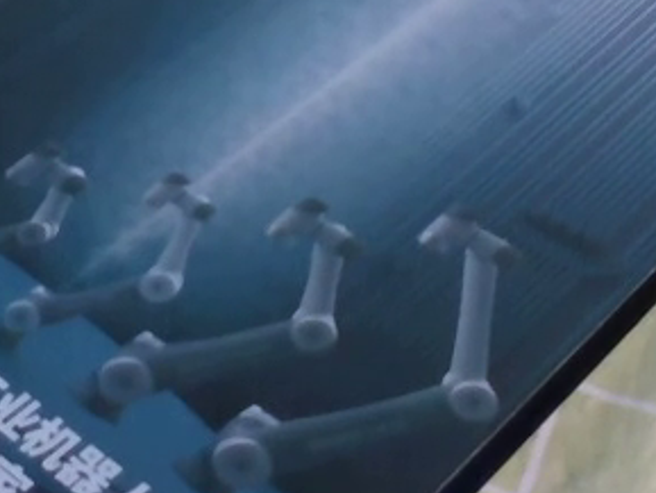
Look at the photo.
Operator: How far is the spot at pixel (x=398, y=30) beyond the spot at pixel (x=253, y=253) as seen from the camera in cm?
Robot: It's 6.6 cm deeper.
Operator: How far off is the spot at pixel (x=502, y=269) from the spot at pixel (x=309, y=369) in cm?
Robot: The distance is about 6.5 cm.
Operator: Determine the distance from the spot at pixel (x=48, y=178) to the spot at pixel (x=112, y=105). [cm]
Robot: It comes to 3.4 cm.
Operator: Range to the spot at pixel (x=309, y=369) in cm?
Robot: Its depth is about 35.0 cm.
